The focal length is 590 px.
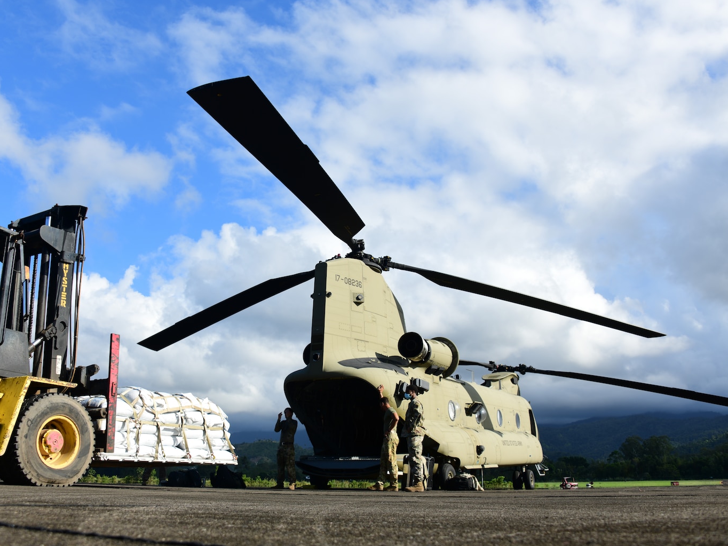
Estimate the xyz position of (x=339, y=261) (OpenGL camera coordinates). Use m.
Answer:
(-0.45, 0.21, -10.59)

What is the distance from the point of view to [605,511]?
3959mm

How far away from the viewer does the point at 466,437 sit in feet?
37.6

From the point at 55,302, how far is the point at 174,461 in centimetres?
572

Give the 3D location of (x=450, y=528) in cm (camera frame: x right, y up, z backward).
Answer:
(42, -124, -286)

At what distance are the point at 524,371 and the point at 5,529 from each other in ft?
50.6

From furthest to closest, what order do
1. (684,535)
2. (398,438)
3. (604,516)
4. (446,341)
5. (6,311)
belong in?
(446,341) > (398,438) > (6,311) > (604,516) > (684,535)

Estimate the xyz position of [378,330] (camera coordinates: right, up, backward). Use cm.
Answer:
(27, -109, -1109)

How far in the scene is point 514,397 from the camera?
15.7 m

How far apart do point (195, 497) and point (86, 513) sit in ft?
8.71

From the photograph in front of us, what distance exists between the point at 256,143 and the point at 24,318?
151 inches

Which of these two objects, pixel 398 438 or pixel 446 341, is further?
pixel 446 341

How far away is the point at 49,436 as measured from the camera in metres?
6.98

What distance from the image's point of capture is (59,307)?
7.90m

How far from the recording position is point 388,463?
29.7 feet

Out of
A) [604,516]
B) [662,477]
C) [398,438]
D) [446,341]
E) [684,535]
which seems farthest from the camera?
[662,477]

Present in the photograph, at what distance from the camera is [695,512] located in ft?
12.1

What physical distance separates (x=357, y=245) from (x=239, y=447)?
2217 inches

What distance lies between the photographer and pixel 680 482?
24.0 m

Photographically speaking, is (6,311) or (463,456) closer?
(6,311)

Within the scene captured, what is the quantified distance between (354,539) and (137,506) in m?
1.97

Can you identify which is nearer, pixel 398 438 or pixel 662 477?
pixel 398 438

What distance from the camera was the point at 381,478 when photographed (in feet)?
29.9
